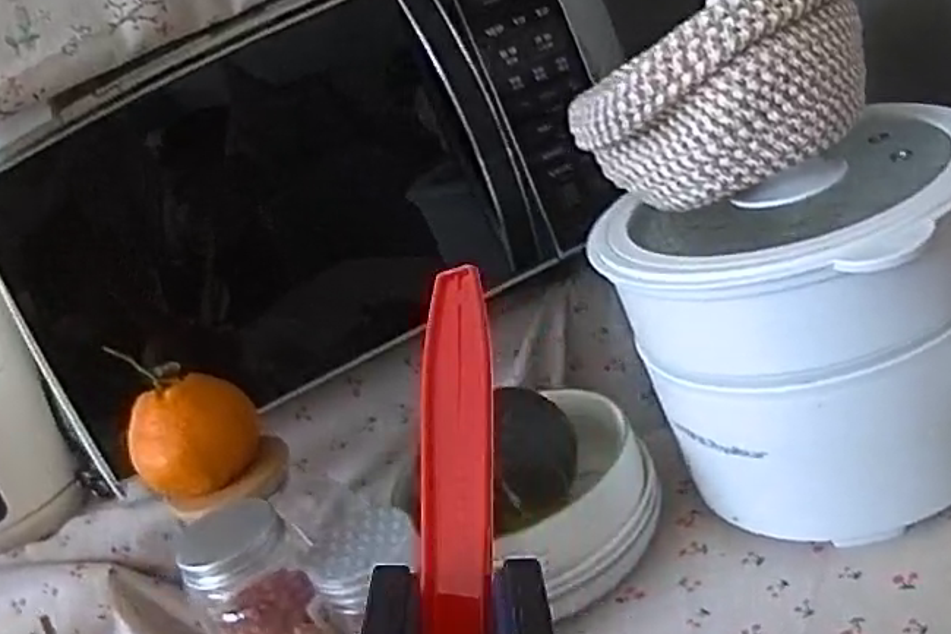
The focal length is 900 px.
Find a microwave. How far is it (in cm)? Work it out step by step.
Pixel: (255, 199)
Opposite edges: (219, 27), (385, 348)
Size in the image = sqrt((385 - 219)^2 + (348 - 27)^2) = 361 px
Real size: about 25.8 cm
Depth = focal length * real size / size in the image = 900 * 25.8 / 361 = 64.3 cm
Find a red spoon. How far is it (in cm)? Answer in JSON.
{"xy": [451, 557], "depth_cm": 11.5}
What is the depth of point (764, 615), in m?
0.439
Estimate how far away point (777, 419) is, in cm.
42.1
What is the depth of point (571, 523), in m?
0.465
